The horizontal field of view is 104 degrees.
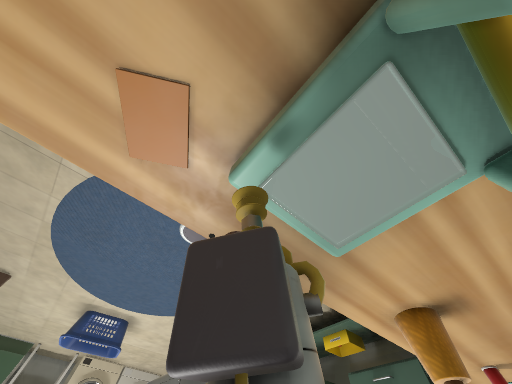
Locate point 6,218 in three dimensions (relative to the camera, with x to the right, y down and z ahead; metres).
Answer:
(-1.795, 0.191, 1.431)

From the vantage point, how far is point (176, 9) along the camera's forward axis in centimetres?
14.2

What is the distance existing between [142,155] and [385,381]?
189.6 cm

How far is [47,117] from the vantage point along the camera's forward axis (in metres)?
0.189

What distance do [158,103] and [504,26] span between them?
8.32 inches

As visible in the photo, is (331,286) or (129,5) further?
(331,286)

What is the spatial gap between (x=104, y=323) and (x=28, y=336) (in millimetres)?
1387

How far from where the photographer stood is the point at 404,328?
35.0 centimetres

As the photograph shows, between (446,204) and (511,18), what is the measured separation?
202 mm

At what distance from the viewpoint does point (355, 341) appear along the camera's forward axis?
5.663ft

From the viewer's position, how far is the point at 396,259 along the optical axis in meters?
0.282

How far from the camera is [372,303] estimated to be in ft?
1.147

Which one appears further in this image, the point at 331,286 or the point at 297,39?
the point at 331,286

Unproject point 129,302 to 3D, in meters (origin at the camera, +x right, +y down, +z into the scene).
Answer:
(-1.300, 1.136, 2.045)

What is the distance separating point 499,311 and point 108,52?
658mm

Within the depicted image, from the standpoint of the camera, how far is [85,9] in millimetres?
144

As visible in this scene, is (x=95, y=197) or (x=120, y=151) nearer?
(x=120, y=151)

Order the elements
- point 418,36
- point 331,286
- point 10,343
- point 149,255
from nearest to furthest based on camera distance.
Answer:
point 418,36
point 331,286
point 149,255
point 10,343

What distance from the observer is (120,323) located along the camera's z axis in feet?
7.293

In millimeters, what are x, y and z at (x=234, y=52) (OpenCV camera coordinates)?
(-17, -108, 155)

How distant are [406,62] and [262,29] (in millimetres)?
101

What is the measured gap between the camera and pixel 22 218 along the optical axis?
1.425m

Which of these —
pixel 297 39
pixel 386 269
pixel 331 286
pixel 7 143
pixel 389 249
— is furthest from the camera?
pixel 7 143
